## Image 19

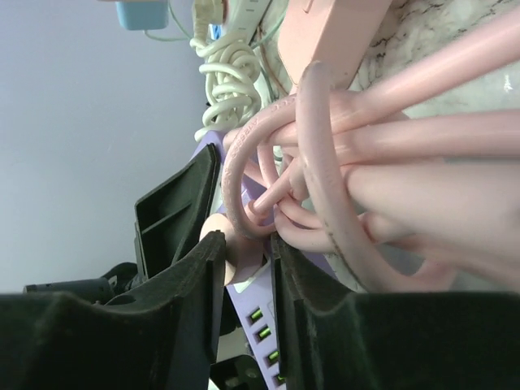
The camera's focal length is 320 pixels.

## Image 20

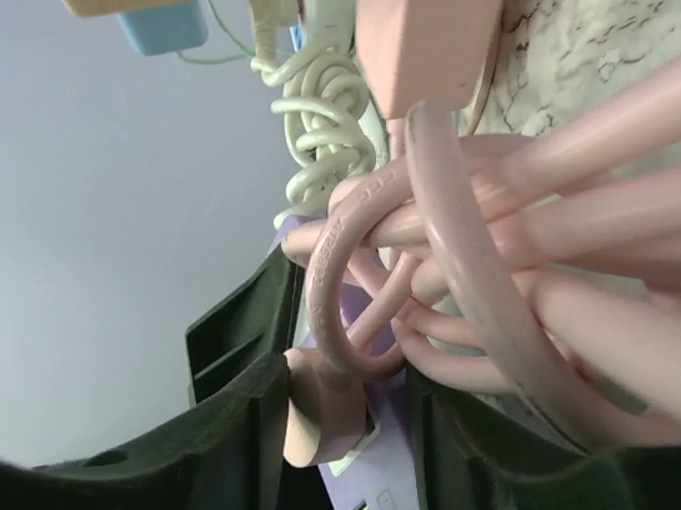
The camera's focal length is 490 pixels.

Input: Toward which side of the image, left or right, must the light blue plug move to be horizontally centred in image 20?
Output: right
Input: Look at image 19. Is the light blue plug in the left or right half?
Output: left
